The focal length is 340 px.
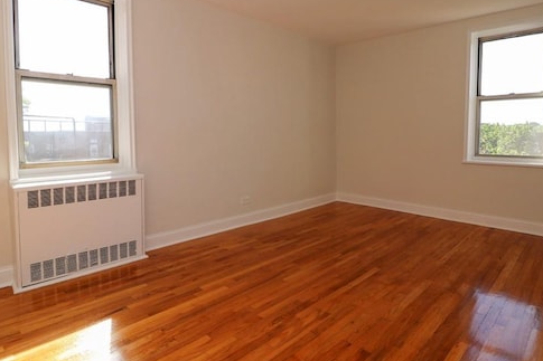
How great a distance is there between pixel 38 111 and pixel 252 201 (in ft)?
8.40

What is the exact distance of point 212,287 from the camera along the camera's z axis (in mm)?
2705

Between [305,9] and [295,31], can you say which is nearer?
[305,9]

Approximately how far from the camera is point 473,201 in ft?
14.4

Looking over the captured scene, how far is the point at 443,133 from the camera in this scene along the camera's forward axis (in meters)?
4.57

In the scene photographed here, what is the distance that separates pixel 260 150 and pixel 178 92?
4.61 ft

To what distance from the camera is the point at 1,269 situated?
2.75 metres

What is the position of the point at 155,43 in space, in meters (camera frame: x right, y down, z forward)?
(-1.19, -1.42, 3.41)

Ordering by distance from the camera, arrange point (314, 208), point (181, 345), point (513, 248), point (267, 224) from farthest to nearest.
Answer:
point (314, 208) > point (267, 224) > point (513, 248) > point (181, 345)

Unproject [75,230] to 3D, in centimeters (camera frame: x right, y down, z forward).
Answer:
(-163, 41, 291)

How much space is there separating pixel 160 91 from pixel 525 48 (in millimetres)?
4321

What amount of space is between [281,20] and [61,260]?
3.64m

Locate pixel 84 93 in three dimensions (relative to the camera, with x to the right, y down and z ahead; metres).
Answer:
(-1.74, -0.82, 3.16)

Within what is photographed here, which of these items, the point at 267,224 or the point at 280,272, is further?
the point at 267,224

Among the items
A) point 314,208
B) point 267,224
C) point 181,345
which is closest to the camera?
point 181,345

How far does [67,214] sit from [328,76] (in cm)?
428

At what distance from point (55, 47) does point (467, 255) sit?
4.29 metres

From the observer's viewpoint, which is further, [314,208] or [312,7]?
[314,208]

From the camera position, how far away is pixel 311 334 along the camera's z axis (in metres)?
2.07

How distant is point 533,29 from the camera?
380 centimetres

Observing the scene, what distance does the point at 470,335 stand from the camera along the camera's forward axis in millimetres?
2046

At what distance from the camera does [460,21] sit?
4.20 m

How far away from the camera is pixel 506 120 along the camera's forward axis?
13.6 ft
